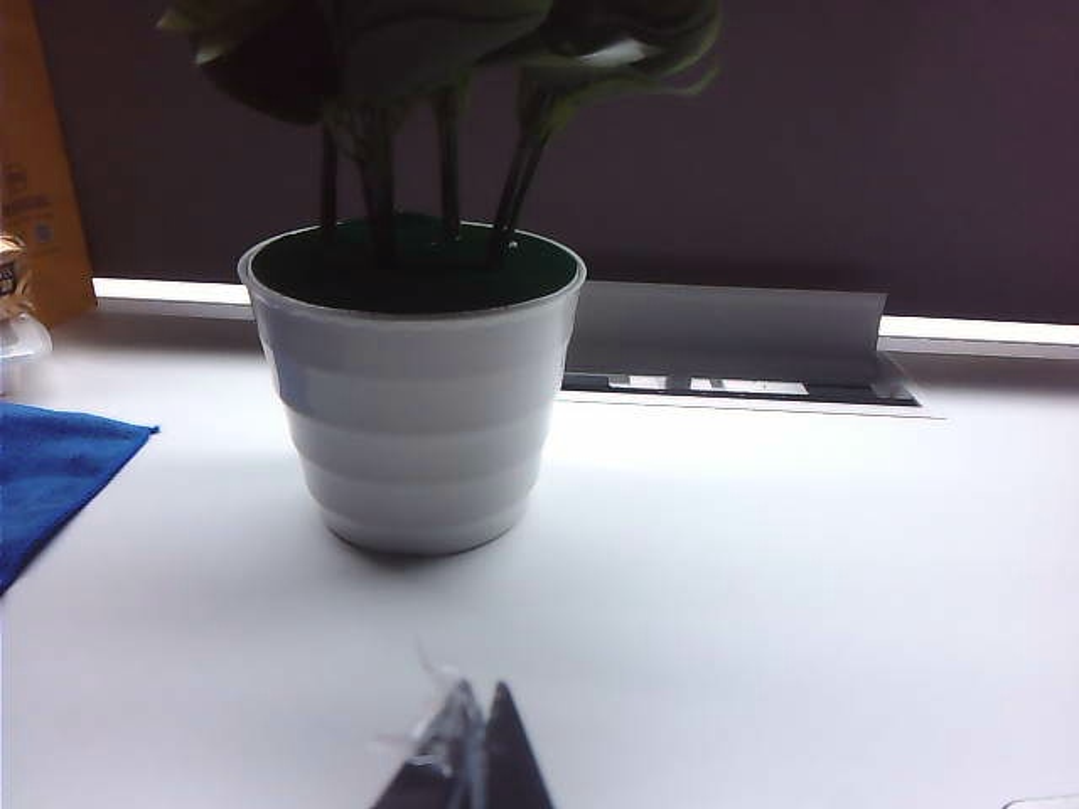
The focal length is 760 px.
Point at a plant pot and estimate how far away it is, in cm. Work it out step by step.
Location: (417, 412)
Opposite edges: (279, 389), (554, 396)
Span in pixels = √((554 − 279)² + (396 − 389)²) = 275 px
Physical span ≈ 12.5 cm
Depth = focal length × physical span ÷ span in pixels = 760 × 12.5 ÷ 275 = 34.5 cm
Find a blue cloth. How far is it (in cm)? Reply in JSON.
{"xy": [58, 455], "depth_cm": 43.8}
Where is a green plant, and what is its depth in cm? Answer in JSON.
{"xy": [346, 66], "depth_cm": 27.7}
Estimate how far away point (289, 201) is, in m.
0.634
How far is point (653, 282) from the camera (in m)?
0.651
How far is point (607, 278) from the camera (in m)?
0.652
